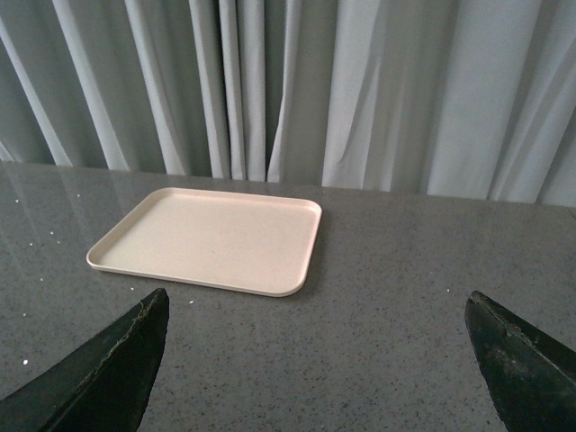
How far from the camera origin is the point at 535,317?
400 mm

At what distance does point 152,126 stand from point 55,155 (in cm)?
25.4

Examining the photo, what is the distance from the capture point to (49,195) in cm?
66.8

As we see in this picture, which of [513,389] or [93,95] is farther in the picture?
[93,95]

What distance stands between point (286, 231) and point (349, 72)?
0.256m

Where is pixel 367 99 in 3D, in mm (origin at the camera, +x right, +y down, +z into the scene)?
(122, -186, 549)

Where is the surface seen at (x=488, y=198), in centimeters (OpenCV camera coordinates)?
(35.0, -3.8, 62.3)

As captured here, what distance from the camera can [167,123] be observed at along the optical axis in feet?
2.193

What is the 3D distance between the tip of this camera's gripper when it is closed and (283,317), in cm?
32.0

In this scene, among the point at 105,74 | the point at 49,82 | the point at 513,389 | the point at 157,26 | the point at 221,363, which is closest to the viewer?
the point at 513,389

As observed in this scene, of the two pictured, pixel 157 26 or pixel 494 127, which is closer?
pixel 494 127

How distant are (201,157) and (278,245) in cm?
31.2

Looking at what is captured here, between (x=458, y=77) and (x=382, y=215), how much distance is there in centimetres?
23.4

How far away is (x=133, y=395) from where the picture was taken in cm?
8.0

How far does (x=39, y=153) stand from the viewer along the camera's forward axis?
0.813 m

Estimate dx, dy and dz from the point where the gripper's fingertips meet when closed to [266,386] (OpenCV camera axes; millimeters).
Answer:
(-28, 134, 236)

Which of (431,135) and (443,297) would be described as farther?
(431,135)

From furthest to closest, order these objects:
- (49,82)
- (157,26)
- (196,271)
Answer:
(49,82) > (157,26) > (196,271)

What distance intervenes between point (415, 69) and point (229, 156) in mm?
362

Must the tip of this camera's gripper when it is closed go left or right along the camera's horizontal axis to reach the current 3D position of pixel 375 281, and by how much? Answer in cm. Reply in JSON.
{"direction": "right", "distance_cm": 10.3}

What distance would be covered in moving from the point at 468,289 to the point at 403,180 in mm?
264

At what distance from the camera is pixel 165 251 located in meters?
0.512

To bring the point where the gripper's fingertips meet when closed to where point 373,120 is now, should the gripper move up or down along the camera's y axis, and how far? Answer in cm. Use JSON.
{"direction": "up", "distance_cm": 18.1}

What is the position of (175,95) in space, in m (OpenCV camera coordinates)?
(-0.207, -0.230, 0.658)

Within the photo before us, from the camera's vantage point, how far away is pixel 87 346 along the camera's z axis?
0.073m

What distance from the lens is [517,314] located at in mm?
404

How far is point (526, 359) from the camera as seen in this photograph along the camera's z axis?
7.7 centimetres
